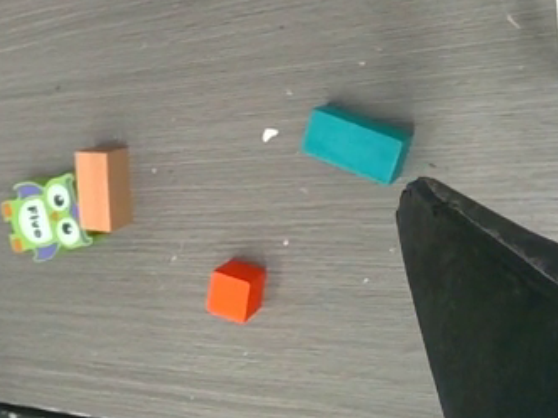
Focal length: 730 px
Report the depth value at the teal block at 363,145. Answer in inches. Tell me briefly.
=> Roughly 14.6 in from the viewpoint.
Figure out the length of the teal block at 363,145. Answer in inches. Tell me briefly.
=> Roughly 2.0 in.
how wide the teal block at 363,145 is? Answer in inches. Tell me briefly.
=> The teal block at 363,145: about 1.1 in.
